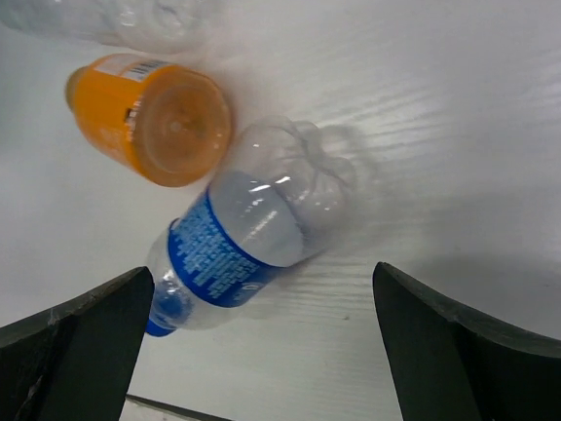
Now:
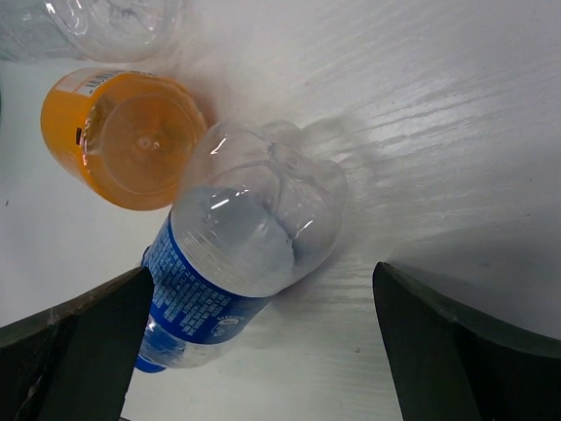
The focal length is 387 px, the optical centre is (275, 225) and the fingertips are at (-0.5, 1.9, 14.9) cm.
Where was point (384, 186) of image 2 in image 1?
[382, 182]
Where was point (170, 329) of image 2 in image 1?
[198, 293]
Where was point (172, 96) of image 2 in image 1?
[206, 89]
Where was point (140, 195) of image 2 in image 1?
[171, 173]
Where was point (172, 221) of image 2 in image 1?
[212, 200]
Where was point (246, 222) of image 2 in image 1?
[283, 203]
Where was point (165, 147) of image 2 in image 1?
[194, 133]
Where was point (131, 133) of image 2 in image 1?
[170, 118]
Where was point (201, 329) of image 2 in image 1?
[225, 293]
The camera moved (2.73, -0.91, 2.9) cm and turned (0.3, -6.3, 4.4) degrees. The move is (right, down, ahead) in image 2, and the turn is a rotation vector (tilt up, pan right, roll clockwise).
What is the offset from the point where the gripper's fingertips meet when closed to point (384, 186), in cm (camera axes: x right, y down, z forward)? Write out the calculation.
Same point in image 1: (382, 182)
Lens distortion: small
With the camera's turn undone = (382, 182) rotated by (-0.3, 6.3, -4.4) degrees = (426, 172)
Disparity in x = 426 - 384 = 42 px
Pixels from centre = 426 - 275 = 151 px
Depth = (focal length * move right - pixels from centre * move ahead) / disparity = (387 * 2.73 - 151 * 2.9) / 42 = (1056.51 - 437.9) / 42 = 618.61 / 42 = 14.7 cm
Right of the camera = (x - centre x) * depth / focal length = (384 - 275) * 14.7 / 387 = 4.1 cm
Down from the camera = (y - centre y) * depth / focal length = (186 - 225) * 14.7 / 387 = -1.5 cm
Offset = (right, down, depth) - fingertips = (4.1, -1.5, 14.7) - (-0.5, 1.9, 14.9) = (4.6, -3.4, -0.2) cm
Between the fingers? no
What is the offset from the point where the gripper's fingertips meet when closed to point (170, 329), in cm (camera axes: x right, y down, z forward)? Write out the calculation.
Same point in image 1: (198, 293)
Lens distortion: small
With the camera's turn undone = (198, 293) rotated by (-0.3, 6.3, -4.4) degrees = (247, 298)
Disparity in x = 247 - 170 = 77 px
Pixels from centre = 247 - 275 = -28 px
Depth = (focal length * move right - pixels from centre * move ahead) / disparity = (387 * 2.73 - (-28) * 2.9) / 77 = (1056.51 - (-81.2)) / 77 = 1137.71 / 77 = 14.8 cm
Right of the camera = (x - centre x) * depth / focal length = (170 - 275) * 14.8 / 387 = -4.0 cm
Down from the camera = (y - centre y) * depth / focal length = (329 - 225) * 14.8 / 387 = 4.0 cm
Offset = (right, down, depth) - fingertips = (-4.0, 4.0, 14.8) - (-0.5, 1.9, 14.9) = (-3.5, 2.1, -0.1) cm
Between the fingers? maybe
